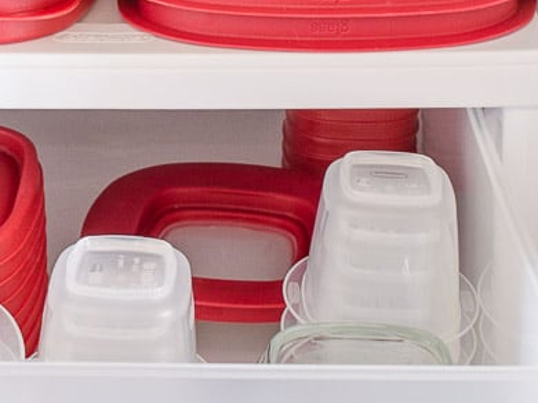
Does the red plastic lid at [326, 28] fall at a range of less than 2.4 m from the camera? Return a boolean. true
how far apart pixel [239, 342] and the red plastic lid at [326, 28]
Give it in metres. 0.172
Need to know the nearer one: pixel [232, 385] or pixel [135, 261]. pixel [232, 385]
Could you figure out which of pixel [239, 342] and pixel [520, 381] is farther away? pixel [239, 342]
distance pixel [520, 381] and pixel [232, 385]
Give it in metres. 0.107
